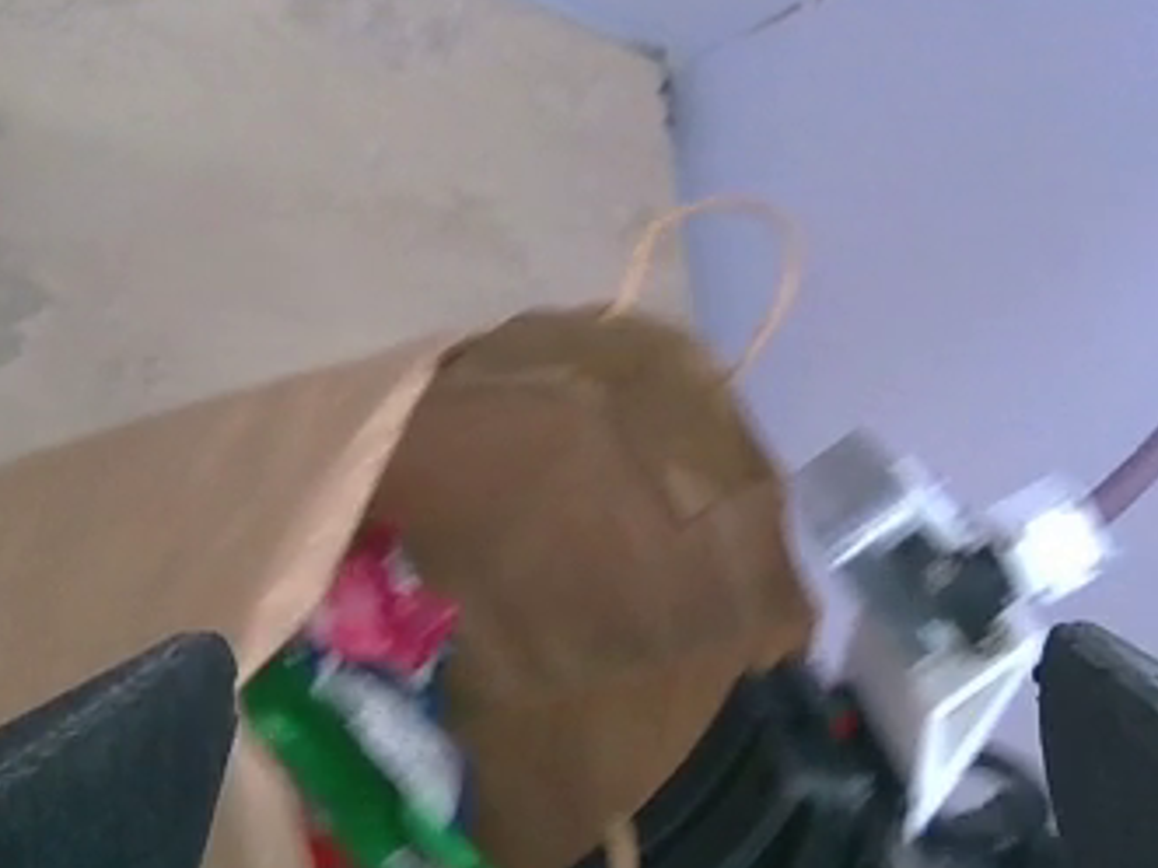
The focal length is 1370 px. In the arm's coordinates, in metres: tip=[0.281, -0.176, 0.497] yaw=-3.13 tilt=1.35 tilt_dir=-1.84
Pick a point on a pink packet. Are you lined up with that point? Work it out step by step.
Pink packet: at (383, 607)
Spot straight below the gripper: left of the image
Offset right in the image ≈ 0.222 m
Offset up in the image ≈ 0.101 m
Image right, in the arm's axes = (cos(yaw), sin(yaw)) = (cos(-3.13), sin(-3.13)) = (-1.000, -0.012)
Image up, in the arm's axes = (-sin(yaw), cos(yaw)) = (0.012, -1.000)
Move = offset right × image right + offset up × image up = 0.222 × (-1.000, -0.012) + 0.101 × (0.012, -1.000) = (-0.221, -0.104) m
New position = tip + move = (0.281, -0.176) + (-0.221, -0.104) = (0.060, -0.280) m
Distance to move = √((-0.221)² + (-0.104)²) = 0.244 m
Lined up (within 0.02 m)? 0.244 ≥ 0.02, so no
